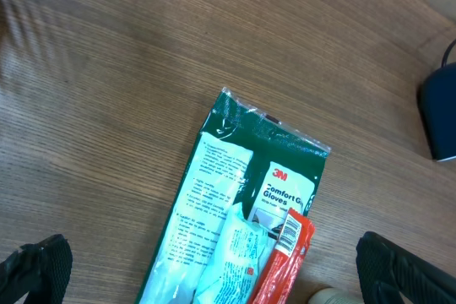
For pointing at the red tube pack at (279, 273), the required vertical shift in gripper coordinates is down.
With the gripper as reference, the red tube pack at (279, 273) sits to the right.
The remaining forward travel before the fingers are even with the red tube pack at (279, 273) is 3.2 inches.
